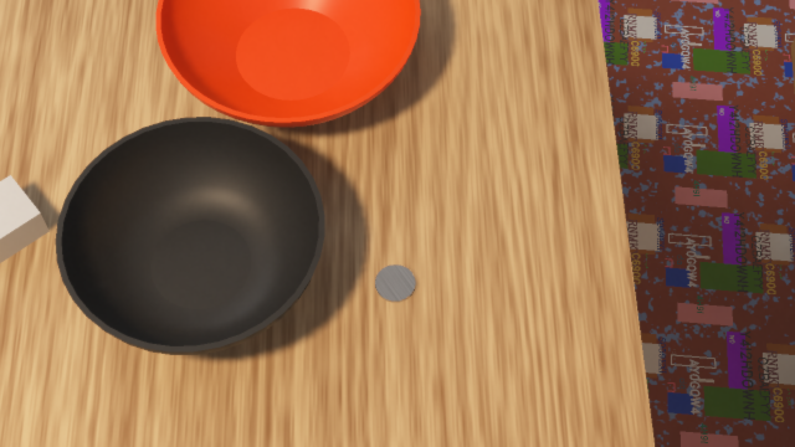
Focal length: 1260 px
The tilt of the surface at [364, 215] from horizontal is 0 degrees.
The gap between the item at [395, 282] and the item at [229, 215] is 3.9 cm.
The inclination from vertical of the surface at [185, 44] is 45 degrees.
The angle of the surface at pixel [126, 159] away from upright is 21 degrees.
